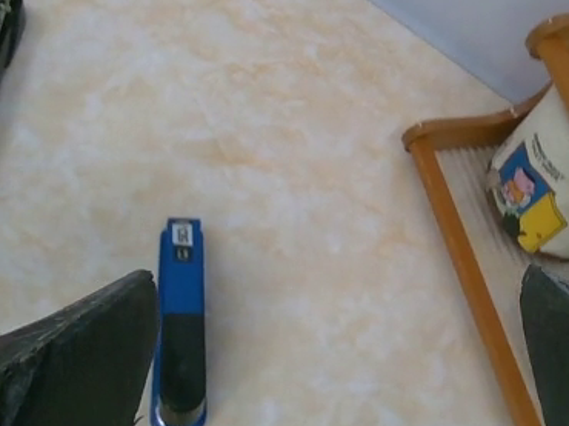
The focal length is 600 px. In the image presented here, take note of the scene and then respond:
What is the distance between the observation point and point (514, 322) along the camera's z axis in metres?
0.484

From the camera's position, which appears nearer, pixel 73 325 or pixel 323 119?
pixel 73 325

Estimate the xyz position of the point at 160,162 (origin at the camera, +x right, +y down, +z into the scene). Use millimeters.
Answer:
(-99, -41, 502)

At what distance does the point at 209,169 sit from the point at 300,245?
97mm

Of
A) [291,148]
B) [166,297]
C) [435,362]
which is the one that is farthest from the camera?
[291,148]

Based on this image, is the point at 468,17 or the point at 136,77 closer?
the point at 136,77

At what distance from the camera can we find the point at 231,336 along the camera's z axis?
451 millimetres

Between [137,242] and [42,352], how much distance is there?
1.248ft

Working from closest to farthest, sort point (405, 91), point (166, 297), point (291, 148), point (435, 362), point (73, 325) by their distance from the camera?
point (73, 325) < point (166, 297) < point (435, 362) < point (291, 148) < point (405, 91)

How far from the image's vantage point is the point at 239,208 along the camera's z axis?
497 millimetres

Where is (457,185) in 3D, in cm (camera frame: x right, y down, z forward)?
(15.4, -2.5, 52.3)

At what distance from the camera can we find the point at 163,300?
40.2cm

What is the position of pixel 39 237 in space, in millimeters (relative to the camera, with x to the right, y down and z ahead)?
(-176, 18, 458)

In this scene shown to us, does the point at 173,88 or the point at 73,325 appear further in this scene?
the point at 173,88

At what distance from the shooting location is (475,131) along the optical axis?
20.73 inches

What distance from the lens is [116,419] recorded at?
125 mm

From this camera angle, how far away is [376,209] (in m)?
0.520

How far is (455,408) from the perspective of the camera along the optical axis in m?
0.457

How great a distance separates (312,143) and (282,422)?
23.6 cm

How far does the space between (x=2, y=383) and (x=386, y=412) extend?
1.308 feet

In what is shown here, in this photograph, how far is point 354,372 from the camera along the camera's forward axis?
45.5cm

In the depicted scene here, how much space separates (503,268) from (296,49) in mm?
281

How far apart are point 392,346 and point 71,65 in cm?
35.3
